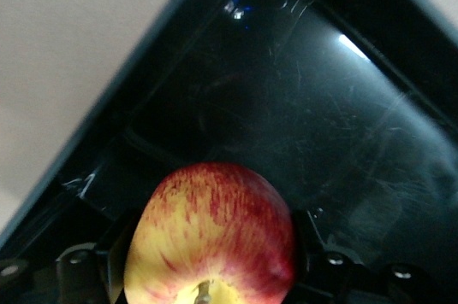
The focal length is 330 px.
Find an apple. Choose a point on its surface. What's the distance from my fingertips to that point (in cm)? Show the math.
Where the fingertips would meet: at (215, 234), depth ~ 16.4 cm
Apple: at (211, 238), depth ~ 11.5 cm
Forward = object depth - fingertip depth = 11.5 - 16.4 = -4.9 cm
Right of the fingertips ~ 0.1 cm
Down from the fingertips ~ -1.7 cm
Straight-line distance = sqrt(forward**2 + right**2 + down**2) = sqrt((-4.9)**2 + 0.1**2 + (-1.7)**2) = 5.2 cm
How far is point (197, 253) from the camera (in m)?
0.114
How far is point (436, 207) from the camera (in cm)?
24.0
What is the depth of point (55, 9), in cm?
20.9
